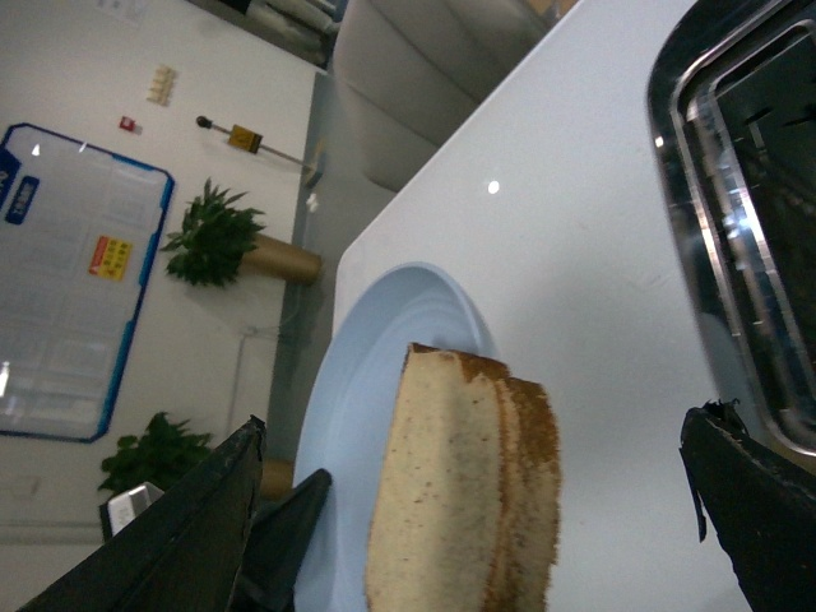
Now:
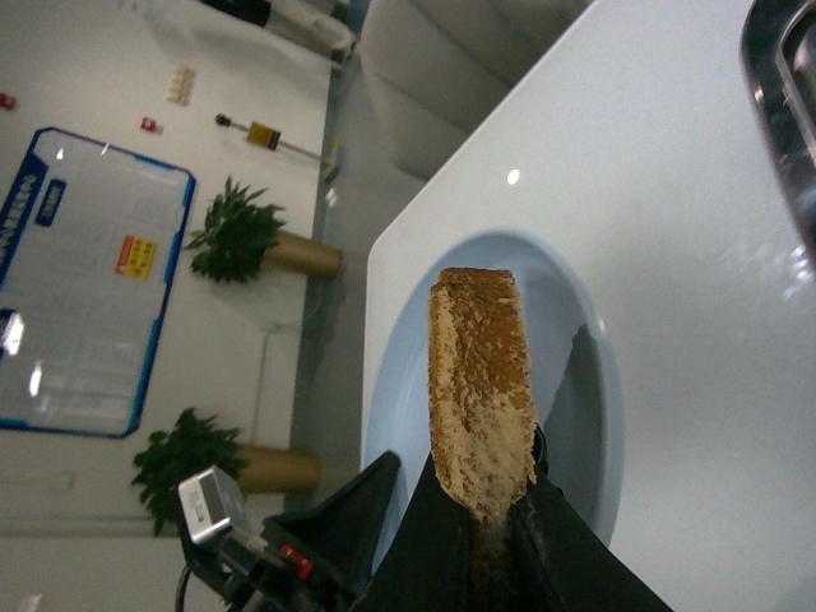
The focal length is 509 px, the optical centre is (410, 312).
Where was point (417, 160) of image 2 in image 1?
[386, 171]
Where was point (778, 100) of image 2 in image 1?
[671, 150]
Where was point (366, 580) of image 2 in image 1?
[286, 598]
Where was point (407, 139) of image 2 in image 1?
[378, 152]
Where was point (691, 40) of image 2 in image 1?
[637, 72]
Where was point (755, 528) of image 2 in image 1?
[677, 545]
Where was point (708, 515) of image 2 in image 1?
[637, 532]
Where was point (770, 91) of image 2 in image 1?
[666, 141]
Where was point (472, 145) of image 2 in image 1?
[437, 162]
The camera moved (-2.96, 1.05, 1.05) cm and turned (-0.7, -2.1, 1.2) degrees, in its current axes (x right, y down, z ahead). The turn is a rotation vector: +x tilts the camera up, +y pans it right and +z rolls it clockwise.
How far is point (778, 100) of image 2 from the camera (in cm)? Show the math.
In image 1: (671, 150)
Lens distortion: small
Corrected for the turn = (671, 150) rotated by (0.7, 2.1, -1.2) degrees = (693, 134)
Disparity in x = 693 - 778 = -85 px
Pixels from centre = 693 - 410 = 283 px
Depth = (focal length * move right - pixels from centre * move ahead) / disparity = (509 * (-2.96) - 283 * 1.05) / (-85) = (-1506.64 - 297.15) / (-85) = -1803.79 / (-85) = 21.2 cm
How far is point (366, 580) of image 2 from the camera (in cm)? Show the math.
In image 1: (286, 598)
Lens distortion: small
Corrected for the turn = (286, 598) rotated by (0.7, 2.1, -1.2) degrees = (312, 590)
Disparity in x = 312 - 366 = -54 px
Pixels from centre = 312 - 410 = -98 px
Depth = (focal length * move right - pixels from centre * move ahead) / disparity = (509 * (-2.96) - (-98) * 1.05) / (-54) = (-1506.64 - (-102.9)) / (-54) = -1403.74 / (-54) = 26.0 cm
